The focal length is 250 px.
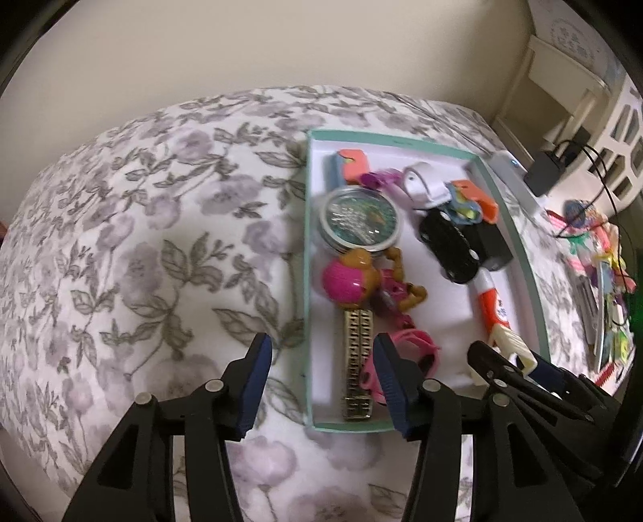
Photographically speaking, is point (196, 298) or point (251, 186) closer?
point (196, 298)

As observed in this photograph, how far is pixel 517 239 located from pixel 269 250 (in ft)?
0.872

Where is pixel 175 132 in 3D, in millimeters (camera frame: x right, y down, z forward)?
(-239, -236, 304)

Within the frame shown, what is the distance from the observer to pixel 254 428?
0.157 metres

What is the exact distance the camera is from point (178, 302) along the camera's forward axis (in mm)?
195

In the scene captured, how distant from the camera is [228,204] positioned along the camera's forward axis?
0.240 metres

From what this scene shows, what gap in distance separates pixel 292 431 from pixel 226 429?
0.116 meters

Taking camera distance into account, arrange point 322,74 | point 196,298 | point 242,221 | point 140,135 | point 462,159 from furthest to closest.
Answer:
point 322,74
point 140,135
point 462,159
point 242,221
point 196,298

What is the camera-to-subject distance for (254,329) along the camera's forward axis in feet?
0.620

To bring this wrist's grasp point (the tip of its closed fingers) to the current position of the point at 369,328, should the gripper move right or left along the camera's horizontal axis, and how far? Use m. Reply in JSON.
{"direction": "right", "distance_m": 0.036}

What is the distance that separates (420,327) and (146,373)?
0.241 metres

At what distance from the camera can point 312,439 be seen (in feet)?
0.510

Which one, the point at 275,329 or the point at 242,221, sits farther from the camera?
the point at 242,221

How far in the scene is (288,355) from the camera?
18.2cm

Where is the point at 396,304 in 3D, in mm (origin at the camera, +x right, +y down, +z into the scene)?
(55, 20, 172)

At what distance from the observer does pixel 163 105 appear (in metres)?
0.354

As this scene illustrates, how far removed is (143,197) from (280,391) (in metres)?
0.279

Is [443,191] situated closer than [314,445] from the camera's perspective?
No

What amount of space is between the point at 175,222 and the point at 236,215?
0.237 feet

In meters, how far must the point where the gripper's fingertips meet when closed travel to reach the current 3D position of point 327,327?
0.060

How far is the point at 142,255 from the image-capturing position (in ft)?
0.694

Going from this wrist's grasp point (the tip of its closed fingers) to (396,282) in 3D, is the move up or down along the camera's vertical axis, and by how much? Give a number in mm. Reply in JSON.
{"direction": "up", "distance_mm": 30}

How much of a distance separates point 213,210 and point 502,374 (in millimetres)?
283

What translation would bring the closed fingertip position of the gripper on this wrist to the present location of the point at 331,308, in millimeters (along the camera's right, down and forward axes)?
(9, -9, 66)

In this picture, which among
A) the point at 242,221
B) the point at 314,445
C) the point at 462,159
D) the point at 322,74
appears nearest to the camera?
the point at 314,445

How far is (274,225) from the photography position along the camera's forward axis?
23.0cm

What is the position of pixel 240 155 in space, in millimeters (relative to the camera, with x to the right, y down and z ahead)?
(-100, -151, 272)
